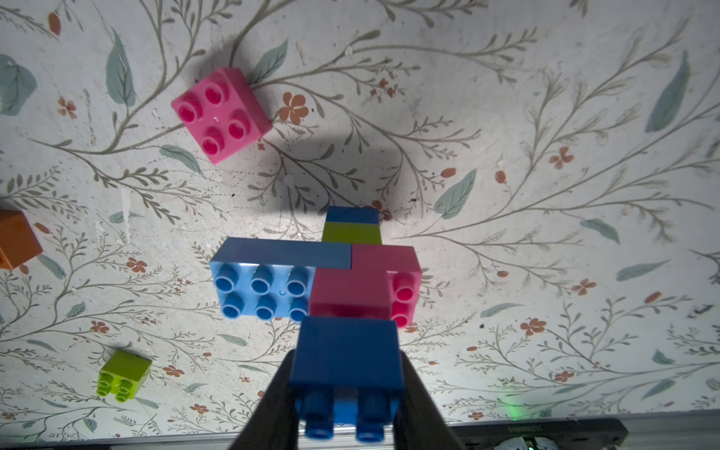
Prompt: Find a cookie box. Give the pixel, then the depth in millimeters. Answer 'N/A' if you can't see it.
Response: N/A

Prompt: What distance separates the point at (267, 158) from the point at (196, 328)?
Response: Approximately 163 mm.

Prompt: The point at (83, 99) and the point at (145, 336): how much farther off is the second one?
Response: Approximately 88 mm.

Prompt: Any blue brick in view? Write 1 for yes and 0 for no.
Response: 1

